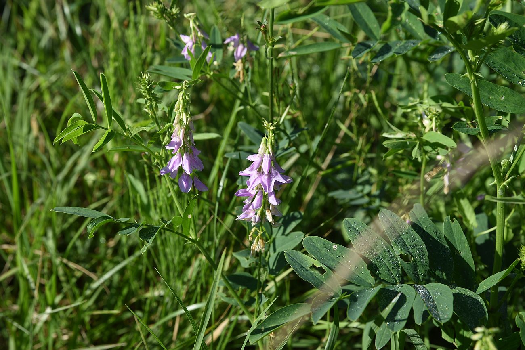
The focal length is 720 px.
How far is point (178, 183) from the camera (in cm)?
40.5
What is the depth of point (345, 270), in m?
0.37
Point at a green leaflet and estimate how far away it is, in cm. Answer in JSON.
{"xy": [433, 245], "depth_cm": 38.8}
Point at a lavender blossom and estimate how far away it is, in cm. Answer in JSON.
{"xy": [184, 148], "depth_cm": 38.5}
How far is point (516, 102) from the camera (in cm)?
38.3
